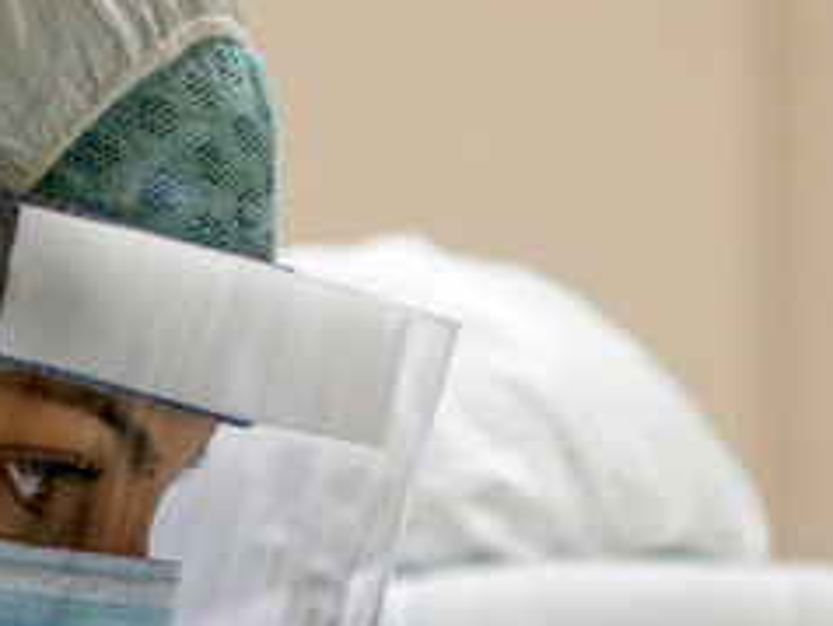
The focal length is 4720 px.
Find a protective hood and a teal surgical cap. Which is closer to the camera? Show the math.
Protective hood: pixel (551, 424), depth ≈ 182.0 cm
Teal surgical cap: pixel (152, 176), depth ≈ 120.8 cm
Comparison: 120.8 < 182.0
Closer: teal surgical cap
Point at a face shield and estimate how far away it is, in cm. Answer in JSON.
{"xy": [22, 550], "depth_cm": 119.2}
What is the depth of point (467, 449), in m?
1.82
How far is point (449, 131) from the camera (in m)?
2.07
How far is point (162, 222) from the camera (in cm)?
121.0
